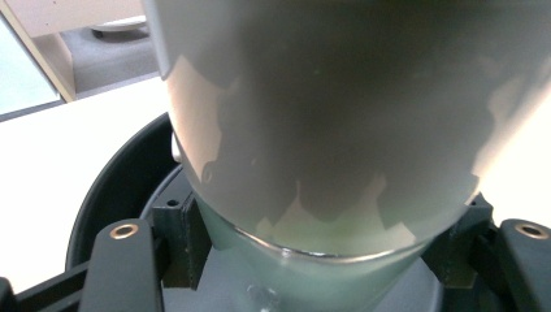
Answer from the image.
Pick the farther one: the spot at (109, 120) or the spot at (122, 157). Answer: the spot at (109, 120)
Estimate the distance from the camera to the pan @ (107, 189). No need to be exact. Say it as you would aloud. Answer: six inches
Which sits in front relative to the camera, the spot at (29, 284) or the spot at (107, 111)? Answer: the spot at (29, 284)
